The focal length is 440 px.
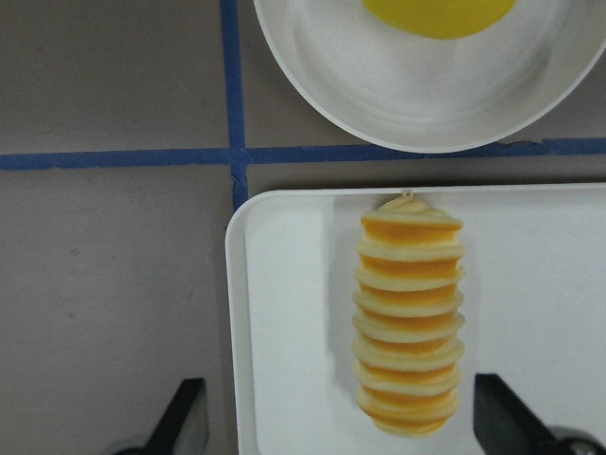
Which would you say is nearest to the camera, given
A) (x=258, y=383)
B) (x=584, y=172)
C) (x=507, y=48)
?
(x=507, y=48)

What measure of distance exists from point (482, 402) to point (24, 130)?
28.9 cm

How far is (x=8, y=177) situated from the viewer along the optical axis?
276mm

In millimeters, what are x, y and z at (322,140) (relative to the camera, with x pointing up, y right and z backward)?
(51, 8, -268)

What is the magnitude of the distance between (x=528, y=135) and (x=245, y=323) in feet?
0.706

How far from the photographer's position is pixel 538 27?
0.806 ft

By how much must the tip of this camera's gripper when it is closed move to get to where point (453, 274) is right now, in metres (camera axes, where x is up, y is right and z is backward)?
(0.032, 0.070, -0.087)

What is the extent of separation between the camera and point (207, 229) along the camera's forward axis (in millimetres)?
282

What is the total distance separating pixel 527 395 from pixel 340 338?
0.138 metres

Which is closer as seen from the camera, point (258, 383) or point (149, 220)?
point (149, 220)

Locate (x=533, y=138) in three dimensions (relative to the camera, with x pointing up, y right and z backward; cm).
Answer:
(5.2, 13.7, -26.6)

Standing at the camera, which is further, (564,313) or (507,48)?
(564,313)

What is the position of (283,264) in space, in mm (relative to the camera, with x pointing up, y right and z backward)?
(-26, -16, -286)

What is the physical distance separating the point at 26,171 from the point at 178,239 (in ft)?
0.340

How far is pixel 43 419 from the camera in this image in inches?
12.51

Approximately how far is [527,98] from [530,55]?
0.026 m

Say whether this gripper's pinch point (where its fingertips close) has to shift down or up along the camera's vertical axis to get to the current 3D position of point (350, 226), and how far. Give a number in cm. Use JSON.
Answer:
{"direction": "up", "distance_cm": 5.9}

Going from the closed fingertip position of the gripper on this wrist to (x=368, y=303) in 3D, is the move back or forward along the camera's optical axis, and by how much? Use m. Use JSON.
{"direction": "forward", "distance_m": 0.095}

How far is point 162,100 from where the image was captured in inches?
10.38

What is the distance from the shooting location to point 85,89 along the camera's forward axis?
263 mm

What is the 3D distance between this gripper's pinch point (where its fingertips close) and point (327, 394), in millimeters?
160

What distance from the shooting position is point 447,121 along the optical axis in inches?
10.07

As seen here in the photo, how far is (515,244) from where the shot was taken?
0.280 meters

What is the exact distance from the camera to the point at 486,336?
0.966ft

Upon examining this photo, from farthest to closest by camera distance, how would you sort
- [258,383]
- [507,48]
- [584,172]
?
[258,383], [584,172], [507,48]

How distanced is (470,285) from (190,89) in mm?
215
